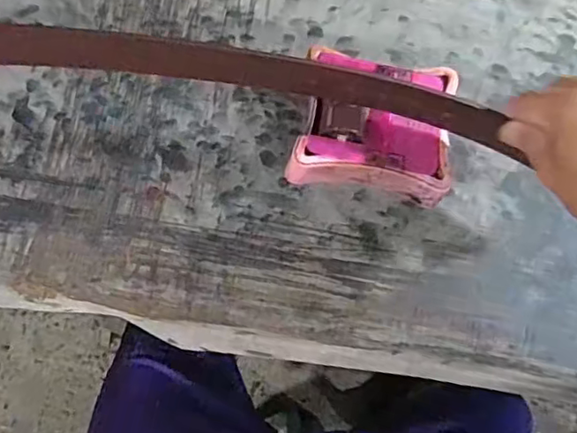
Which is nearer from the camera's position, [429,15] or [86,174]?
[86,174]

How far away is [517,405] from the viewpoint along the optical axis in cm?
63.2

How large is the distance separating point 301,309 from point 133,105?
205 millimetres

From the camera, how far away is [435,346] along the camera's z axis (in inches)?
17.12

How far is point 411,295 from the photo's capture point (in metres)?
0.44

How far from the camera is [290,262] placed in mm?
432

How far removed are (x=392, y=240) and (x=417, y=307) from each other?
2.08 inches

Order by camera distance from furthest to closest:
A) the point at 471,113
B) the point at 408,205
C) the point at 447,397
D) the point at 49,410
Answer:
the point at 49,410 > the point at 447,397 > the point at 408,205 > the point at 471,113

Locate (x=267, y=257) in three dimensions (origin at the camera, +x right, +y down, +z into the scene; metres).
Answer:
(-0.017, 0.030, 0.430)

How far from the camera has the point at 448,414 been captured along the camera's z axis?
0.64 m

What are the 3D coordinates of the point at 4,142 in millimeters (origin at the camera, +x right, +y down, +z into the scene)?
(-218, -57, 431)

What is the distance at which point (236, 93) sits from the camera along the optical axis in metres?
0.47

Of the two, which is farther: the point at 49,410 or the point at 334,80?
the point at 49,410

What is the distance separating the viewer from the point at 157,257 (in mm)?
416

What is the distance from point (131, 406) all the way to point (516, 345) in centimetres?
36.1

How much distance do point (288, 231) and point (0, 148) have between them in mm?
227

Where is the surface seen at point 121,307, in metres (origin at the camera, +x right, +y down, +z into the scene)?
(-0.121, 0.065, 0.411)

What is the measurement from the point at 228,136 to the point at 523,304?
0.836ft

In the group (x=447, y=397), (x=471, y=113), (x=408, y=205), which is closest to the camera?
(x=471, y=113)

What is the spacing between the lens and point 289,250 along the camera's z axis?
43.5 centimetres

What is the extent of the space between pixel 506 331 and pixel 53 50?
1.235 feet

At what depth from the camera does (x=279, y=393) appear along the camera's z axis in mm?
1136

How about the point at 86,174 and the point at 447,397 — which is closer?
the point at 86,174
